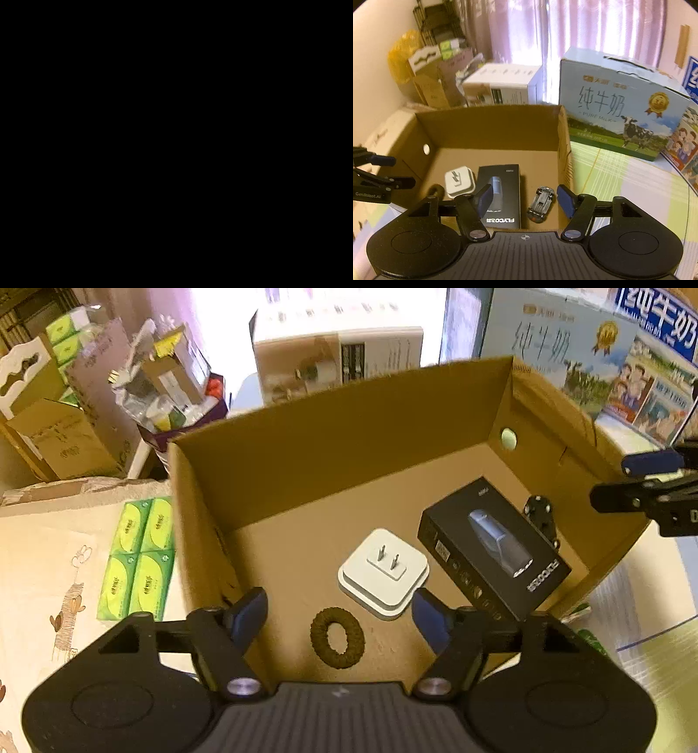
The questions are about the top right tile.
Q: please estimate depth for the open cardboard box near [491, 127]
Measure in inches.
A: Around 12.6 inches.
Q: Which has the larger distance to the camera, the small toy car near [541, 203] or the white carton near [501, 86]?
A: The white carton lies farther out.
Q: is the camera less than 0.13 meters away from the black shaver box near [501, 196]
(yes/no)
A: No
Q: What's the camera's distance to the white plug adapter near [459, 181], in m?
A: Maybe 0.293 meters.
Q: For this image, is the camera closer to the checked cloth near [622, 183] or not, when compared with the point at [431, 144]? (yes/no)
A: Yes
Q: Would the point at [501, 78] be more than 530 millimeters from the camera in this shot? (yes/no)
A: No
